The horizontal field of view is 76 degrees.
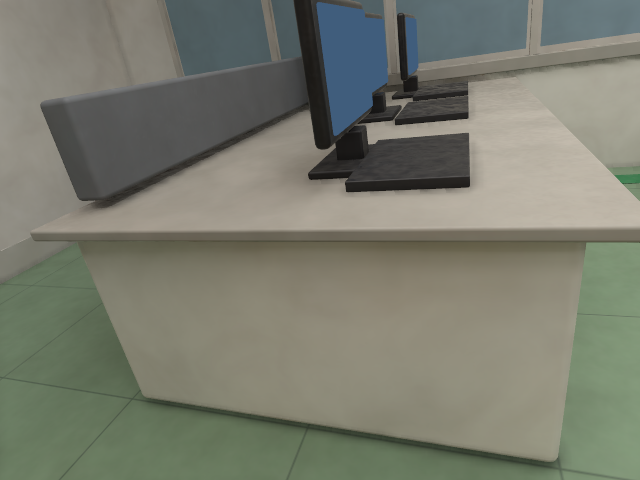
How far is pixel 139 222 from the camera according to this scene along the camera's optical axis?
50.03 inches

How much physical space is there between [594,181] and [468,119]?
101.7 cm

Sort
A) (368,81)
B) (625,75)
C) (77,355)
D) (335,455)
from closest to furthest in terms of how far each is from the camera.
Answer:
(335,455) → (368,81) → (77,355) → (625,75)

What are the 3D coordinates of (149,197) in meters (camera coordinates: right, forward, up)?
(-0.629, 1.522, 0.157)

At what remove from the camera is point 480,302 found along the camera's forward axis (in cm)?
106.0

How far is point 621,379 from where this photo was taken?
1476mm

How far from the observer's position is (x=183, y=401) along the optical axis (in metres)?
1.651

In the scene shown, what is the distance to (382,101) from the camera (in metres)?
2.313

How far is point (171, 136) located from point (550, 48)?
3.230 meters

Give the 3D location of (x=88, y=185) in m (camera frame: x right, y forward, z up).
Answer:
(-0.802, 1.431, 0.189)

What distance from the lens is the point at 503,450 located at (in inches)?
49.40

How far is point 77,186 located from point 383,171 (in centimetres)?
106.2

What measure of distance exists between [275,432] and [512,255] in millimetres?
1035

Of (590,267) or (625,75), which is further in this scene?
(625,75)

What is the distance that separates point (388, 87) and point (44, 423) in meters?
3.362

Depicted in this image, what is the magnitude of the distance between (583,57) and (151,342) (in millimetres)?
3517

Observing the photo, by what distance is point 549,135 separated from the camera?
4.874ft

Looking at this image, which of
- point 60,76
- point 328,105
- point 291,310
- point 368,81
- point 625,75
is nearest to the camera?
point 328,105

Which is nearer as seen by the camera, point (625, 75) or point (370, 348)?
point (370, 348)

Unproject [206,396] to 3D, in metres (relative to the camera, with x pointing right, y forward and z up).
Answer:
(-0.437, 1.590, -0.603)

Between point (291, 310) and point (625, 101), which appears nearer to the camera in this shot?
point (291, 310)

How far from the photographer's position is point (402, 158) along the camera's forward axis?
4.470 ft

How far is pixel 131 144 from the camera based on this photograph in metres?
1.557
